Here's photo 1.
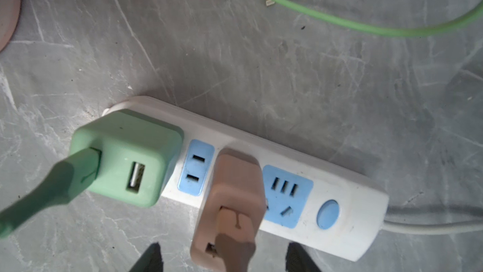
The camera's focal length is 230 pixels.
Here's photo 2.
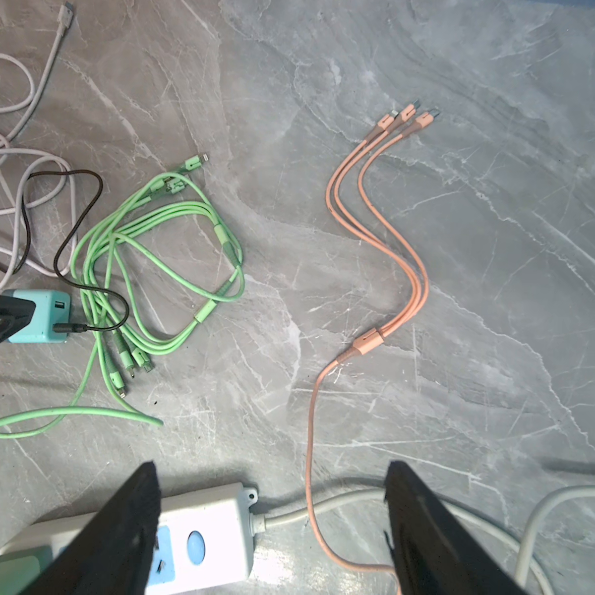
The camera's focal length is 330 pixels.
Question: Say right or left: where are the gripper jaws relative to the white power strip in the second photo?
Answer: right

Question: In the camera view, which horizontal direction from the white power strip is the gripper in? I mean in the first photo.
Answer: left

